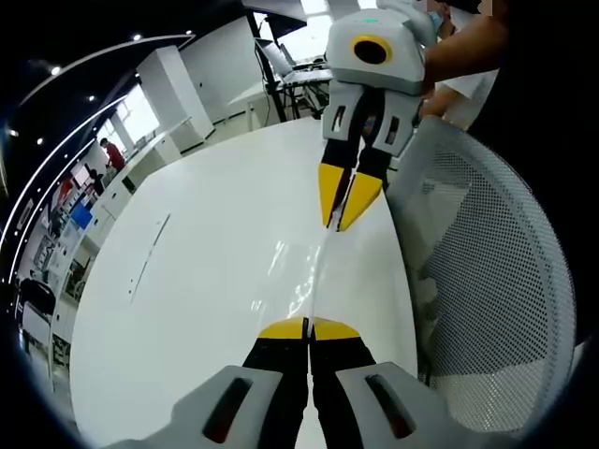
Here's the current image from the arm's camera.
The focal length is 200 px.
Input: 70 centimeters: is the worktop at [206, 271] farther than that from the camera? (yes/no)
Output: no
